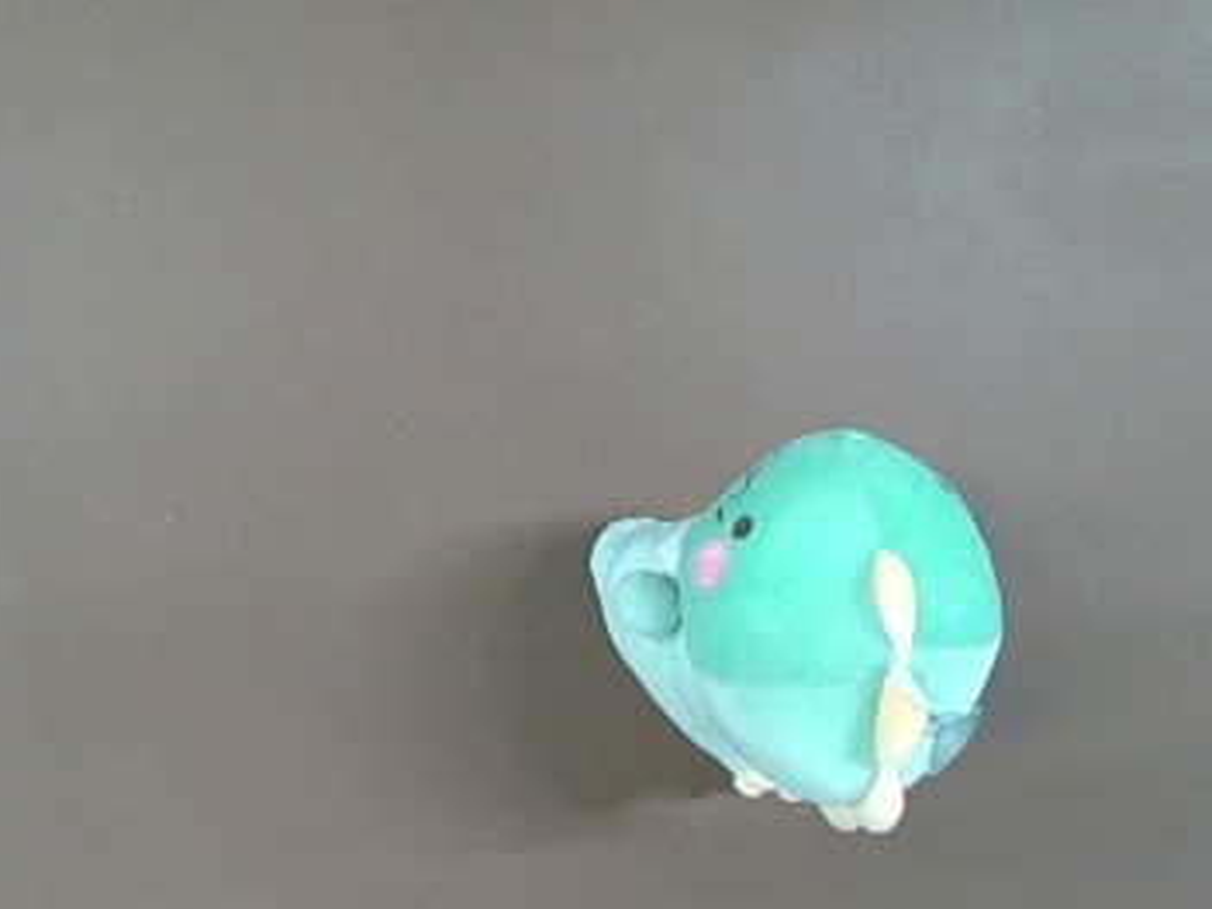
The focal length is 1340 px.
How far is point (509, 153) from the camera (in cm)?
56.7
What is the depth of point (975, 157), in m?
0.577
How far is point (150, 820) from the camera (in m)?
0.593
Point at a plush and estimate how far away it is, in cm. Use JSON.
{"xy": [809, 627], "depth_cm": 41.7}
